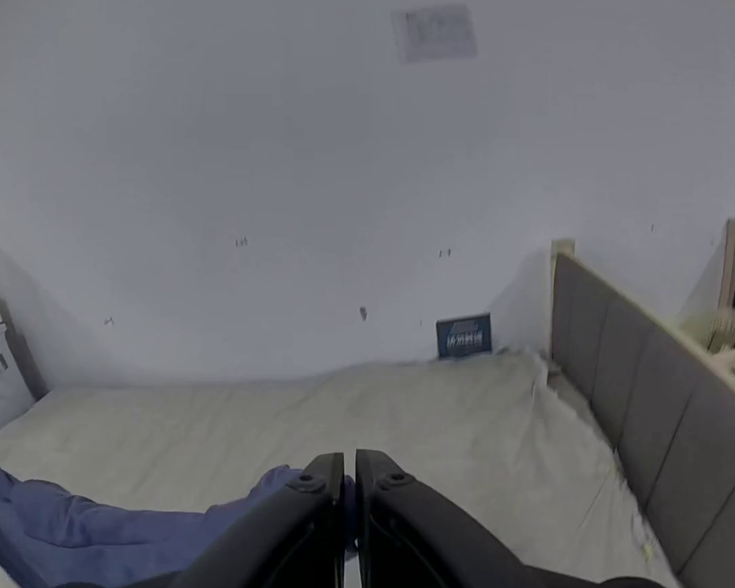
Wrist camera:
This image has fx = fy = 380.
distance camera to the spot at pixel (281,531) - 7 cm
distance camera to the spot at pixel (402,340) - 122 cm
distance camera to the spot at pixel (411,255) - 113 cm
